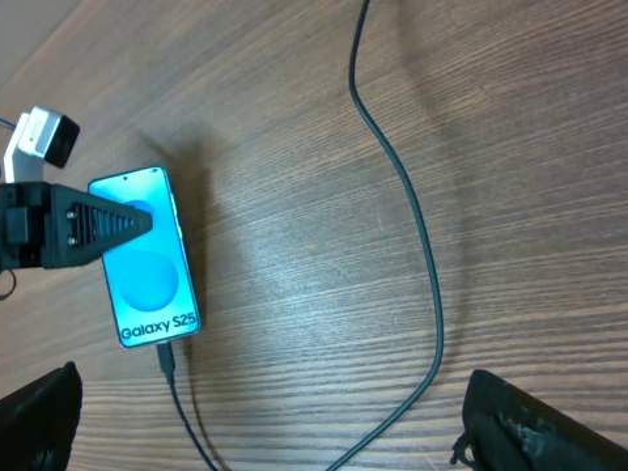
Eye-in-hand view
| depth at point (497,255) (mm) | 240 |
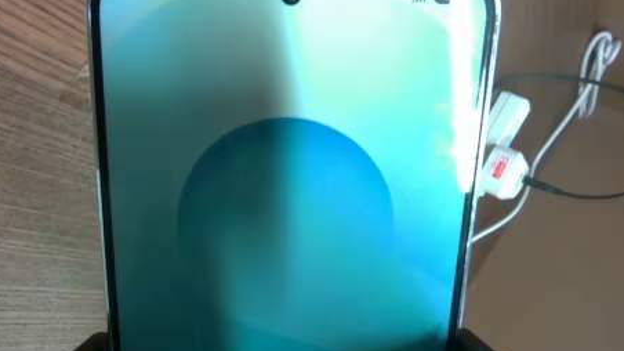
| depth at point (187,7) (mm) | 69 |
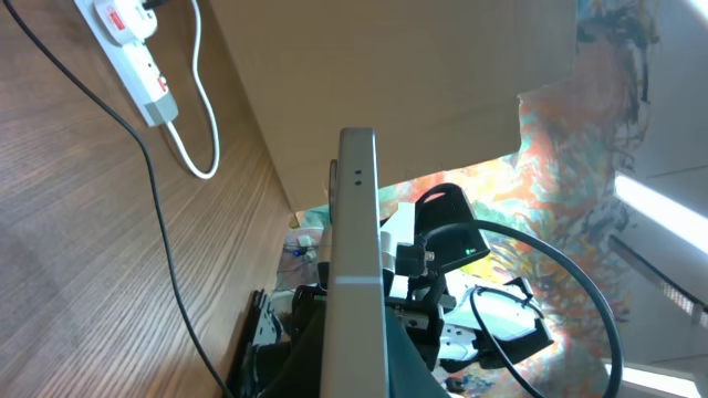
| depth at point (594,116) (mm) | 2475 |
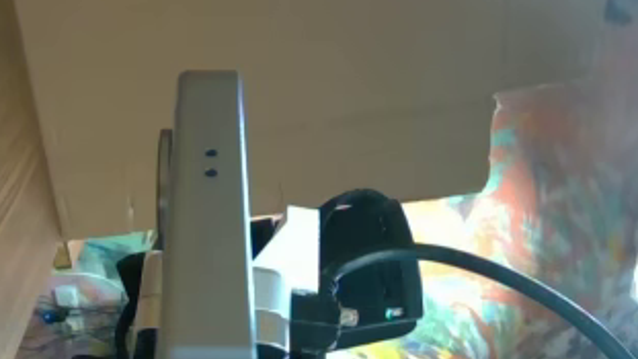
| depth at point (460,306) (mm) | 3033 |
